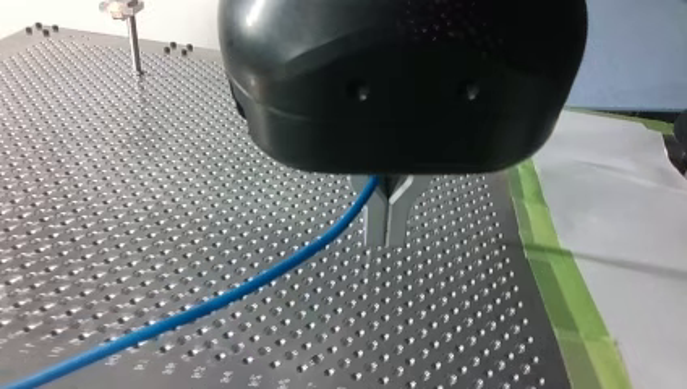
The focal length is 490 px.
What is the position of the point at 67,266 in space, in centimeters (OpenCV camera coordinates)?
(-23.5, 4.7, 41.2)

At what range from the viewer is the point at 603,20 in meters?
1.11

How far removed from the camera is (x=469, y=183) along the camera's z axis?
60.7 centimetres

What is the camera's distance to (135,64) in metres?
0.75

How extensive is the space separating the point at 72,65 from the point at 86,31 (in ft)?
0.58

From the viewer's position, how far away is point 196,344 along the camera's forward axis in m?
0.36

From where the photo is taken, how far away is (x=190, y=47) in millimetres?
879

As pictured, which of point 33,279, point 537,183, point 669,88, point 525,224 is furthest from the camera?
point 669,88

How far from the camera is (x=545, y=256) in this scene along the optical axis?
1.658 ft

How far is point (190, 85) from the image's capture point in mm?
750

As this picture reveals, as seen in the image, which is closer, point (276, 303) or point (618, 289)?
point (276, 303)

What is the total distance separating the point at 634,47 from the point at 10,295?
3.786 feet

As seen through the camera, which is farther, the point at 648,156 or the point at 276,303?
the point at 648,156

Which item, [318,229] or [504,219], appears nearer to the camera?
[318,229]

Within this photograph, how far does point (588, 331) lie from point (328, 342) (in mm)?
227

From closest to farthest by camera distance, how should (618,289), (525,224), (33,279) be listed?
(33,279) < (618,289) < (525,224)

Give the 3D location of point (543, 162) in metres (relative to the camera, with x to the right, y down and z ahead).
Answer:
(0.271, -0.066, 0.688)

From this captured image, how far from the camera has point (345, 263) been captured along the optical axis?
460mm

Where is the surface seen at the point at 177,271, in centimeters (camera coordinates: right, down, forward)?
(-14.8, 5.3, 42.5)

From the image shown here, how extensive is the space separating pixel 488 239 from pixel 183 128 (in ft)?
1.31

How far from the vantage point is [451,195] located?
1.903 feet

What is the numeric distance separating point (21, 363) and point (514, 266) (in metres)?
0.42

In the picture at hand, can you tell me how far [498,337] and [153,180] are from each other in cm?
38.0
